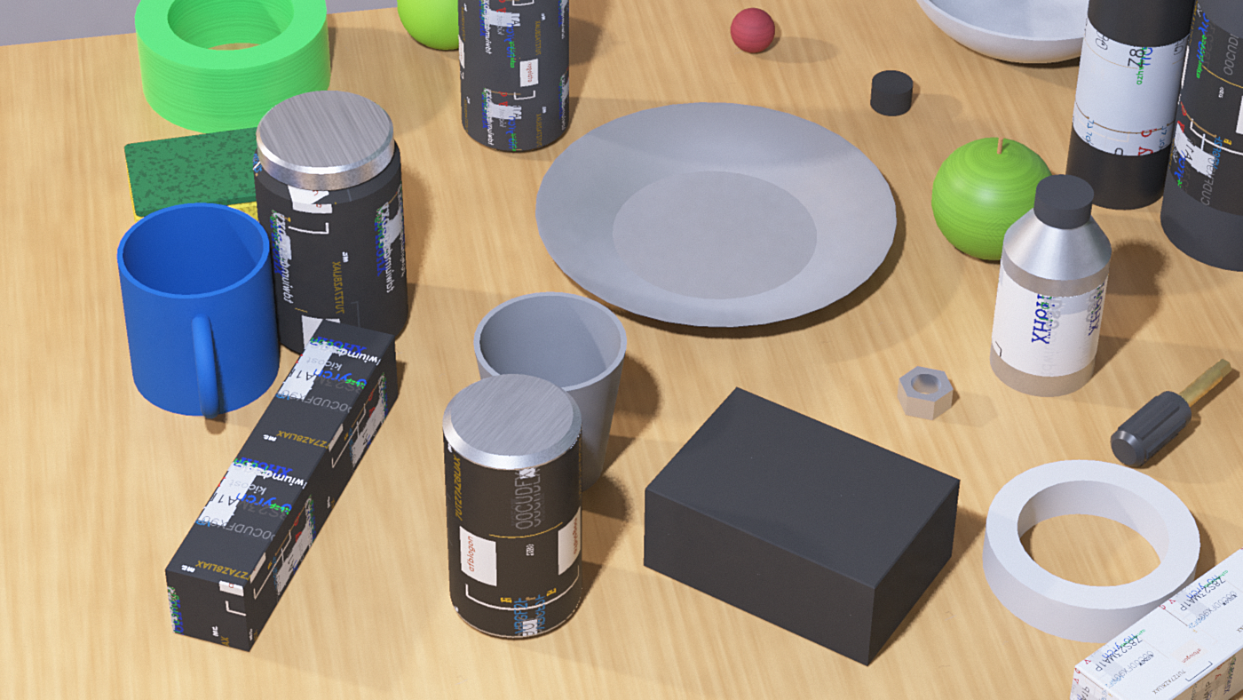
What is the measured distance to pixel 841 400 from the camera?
1.589 metres

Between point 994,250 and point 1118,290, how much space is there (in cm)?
7.5

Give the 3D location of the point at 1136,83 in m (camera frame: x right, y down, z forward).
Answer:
(0.289, -0.149, 1.656)

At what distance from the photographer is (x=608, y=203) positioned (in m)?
1.705

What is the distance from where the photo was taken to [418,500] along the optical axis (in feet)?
5.010

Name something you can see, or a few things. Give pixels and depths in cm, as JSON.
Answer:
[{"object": "bottle", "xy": [1051, 292], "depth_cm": 154.4}, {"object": "box", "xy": [282, 486], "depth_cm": 146.8}]

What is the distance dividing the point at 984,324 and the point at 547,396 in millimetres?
332

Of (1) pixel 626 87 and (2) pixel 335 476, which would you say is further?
(1) pixel 626 87

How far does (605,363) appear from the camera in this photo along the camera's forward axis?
152.2 cm

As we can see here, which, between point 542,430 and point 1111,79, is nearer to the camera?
point 542,430

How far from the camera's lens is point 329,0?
84.93 inches

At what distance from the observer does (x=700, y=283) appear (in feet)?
5.430

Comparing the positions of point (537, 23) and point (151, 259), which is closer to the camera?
point (151, 259)

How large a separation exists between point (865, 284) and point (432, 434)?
0.883 ft

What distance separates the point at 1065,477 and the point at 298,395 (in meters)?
0.396

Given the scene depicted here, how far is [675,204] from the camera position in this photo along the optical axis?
5.606ft

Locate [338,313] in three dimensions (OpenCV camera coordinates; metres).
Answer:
(-0.151, -0.020, 1.581)

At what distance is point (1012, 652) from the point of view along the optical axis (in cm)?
145.0
